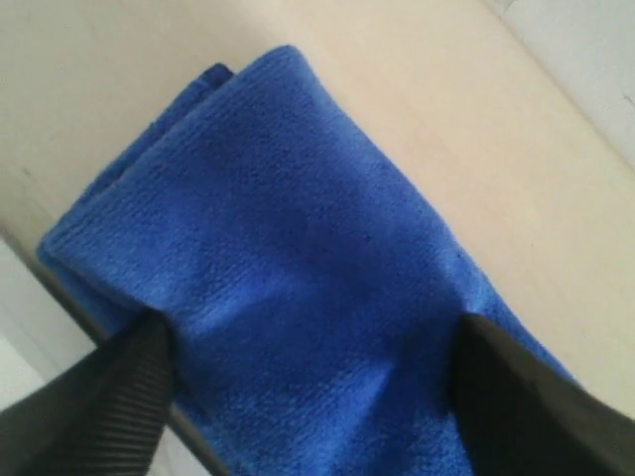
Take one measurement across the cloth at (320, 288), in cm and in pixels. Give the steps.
Physical size ≈ 7.3 cm
Edges: (182, 408), (424, 199)
Apparent size = √((424 - 182)² + (408 - 199)²) = 320 px
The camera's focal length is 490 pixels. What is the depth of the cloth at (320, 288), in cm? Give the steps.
Depth = focal length × physical size / apparent size = 490 × 7.3 / 320 = 11.2 cm
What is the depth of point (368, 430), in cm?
10.7
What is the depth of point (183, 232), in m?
0.101
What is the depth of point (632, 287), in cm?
15.5
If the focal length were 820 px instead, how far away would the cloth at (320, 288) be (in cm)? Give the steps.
Depth = focal length × physical size / apparent size = 820 × 7.3 / 320 = 18.7 cm
